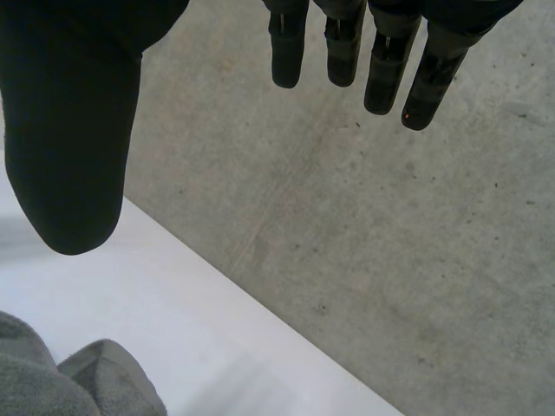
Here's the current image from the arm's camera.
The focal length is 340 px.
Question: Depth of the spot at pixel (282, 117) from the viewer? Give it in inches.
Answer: 28.6 in

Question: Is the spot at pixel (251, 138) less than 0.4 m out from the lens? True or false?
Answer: false

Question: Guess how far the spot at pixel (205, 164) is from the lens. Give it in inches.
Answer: 31.4 in

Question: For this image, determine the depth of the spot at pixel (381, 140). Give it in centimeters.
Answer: 65.4 cm

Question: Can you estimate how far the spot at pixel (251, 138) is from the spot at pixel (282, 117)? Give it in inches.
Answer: 3.2 in

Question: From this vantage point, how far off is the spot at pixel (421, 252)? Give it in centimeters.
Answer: 63.2 cm

